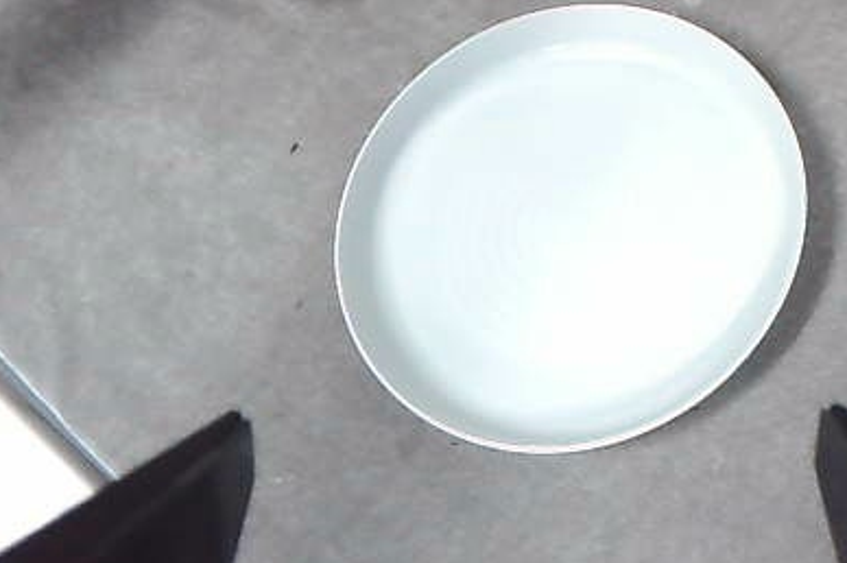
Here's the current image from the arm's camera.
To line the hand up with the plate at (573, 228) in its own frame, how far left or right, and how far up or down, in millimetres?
Right: 15 mm, then down: 76 mm.
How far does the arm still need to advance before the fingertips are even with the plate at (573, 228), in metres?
Around 0.252 m.
